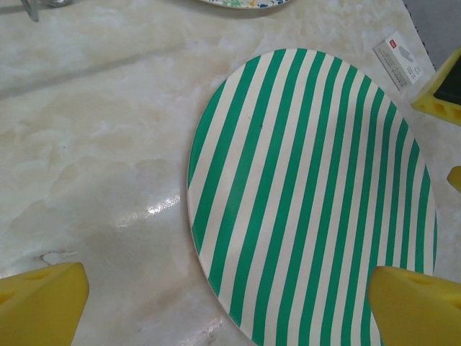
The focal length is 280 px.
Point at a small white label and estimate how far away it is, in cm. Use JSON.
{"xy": [400, 60], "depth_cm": 29.4}
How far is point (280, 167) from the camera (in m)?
0.214
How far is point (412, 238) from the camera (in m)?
0.264
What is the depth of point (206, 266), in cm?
17.6
